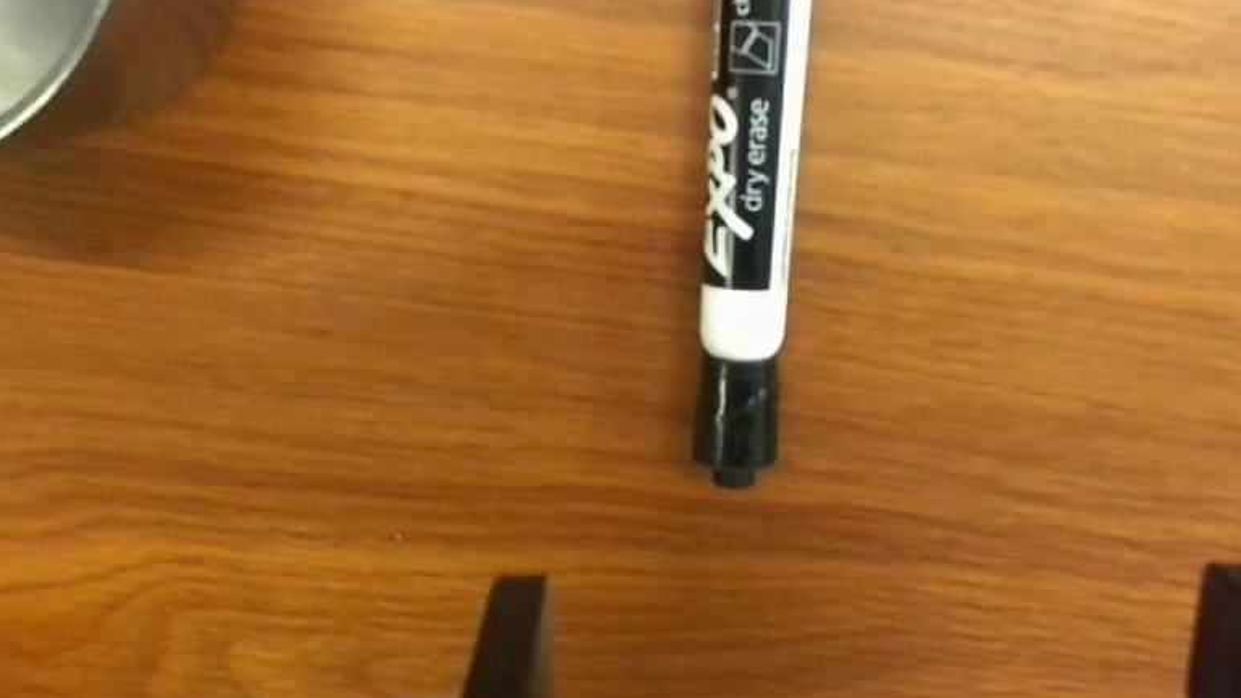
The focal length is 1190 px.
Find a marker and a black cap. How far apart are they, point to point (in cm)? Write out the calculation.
Marker: pixel (754, 268), depth ~ 23.5 cm
Black cap: pixel (739, 386), depth ~ 24.6 cm
Gap across the image ~ 2.3 cm
Depth gap = 24.6 - 23.5 = 1.1 cm
Distance = sqrt(gap across the image**2 + depth gap**2) = sqrt(2.3**2 + 1.1**2) = 2.5 cm
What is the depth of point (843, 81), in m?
0.239
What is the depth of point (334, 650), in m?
0.283
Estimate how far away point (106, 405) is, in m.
0.263
